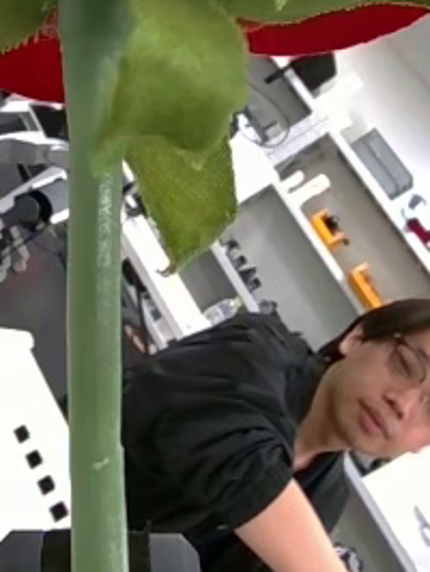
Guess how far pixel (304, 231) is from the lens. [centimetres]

Close to 531.0 centimetres.

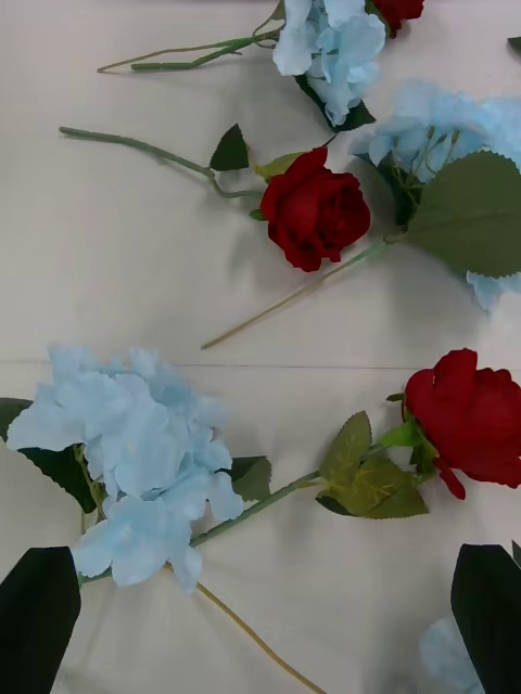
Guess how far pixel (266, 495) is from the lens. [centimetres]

Close to 29.3 centimetres.

